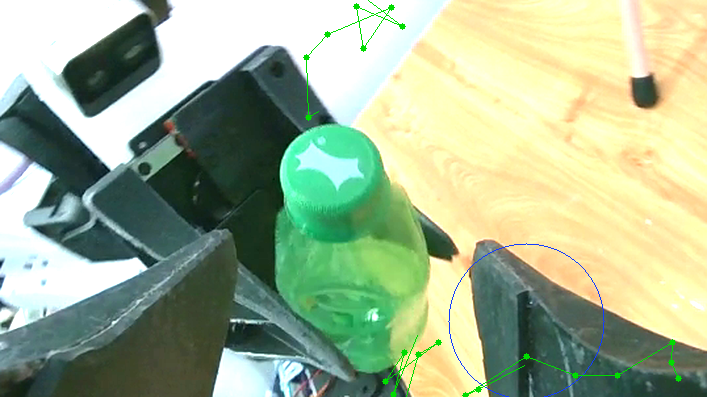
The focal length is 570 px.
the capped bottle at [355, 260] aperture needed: 5.3 centimeters
